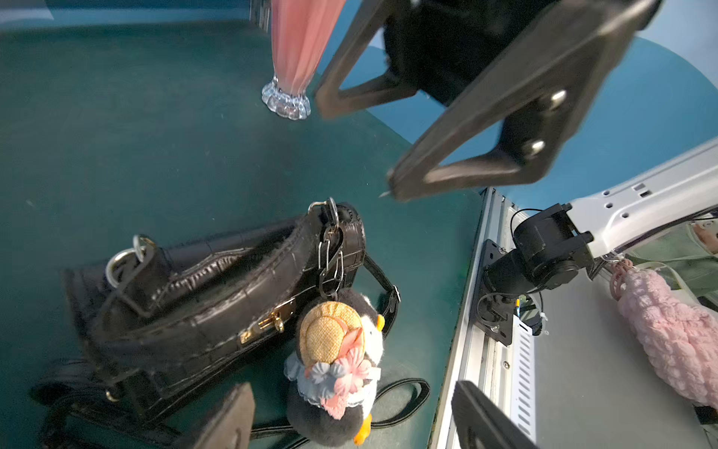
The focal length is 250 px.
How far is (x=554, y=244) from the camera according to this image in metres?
0.310

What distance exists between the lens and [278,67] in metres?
0.381

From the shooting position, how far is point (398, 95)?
149mm

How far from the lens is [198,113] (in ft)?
1.162

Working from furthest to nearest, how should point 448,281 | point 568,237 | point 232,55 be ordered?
point 232,55, point 448,281, point 568,237

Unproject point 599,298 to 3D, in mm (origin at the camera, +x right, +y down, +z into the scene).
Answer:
(509, 130, 523)

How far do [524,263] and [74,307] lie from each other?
0.428m

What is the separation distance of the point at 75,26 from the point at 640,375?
40.72 inches

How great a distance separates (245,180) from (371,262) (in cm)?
19.3

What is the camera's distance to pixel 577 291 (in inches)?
19.86

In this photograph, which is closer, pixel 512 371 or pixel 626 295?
pixel 512 371

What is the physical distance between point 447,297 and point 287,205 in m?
0.256

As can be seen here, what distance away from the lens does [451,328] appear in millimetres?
339

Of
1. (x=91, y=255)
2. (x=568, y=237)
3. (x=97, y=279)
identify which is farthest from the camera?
(x=568, y=237)

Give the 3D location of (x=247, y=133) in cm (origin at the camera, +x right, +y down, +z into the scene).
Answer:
(-16.1, -13.5, 37.1)

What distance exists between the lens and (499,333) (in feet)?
1.127

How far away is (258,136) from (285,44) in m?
0.123

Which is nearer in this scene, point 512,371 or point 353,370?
point 353,370

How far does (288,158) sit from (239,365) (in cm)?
26.7

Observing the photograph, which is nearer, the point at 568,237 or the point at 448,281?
the point at 568,237

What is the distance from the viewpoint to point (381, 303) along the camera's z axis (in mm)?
315

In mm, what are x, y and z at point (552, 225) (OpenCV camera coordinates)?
(251, -7, 321)

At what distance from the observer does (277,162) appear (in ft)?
1.195
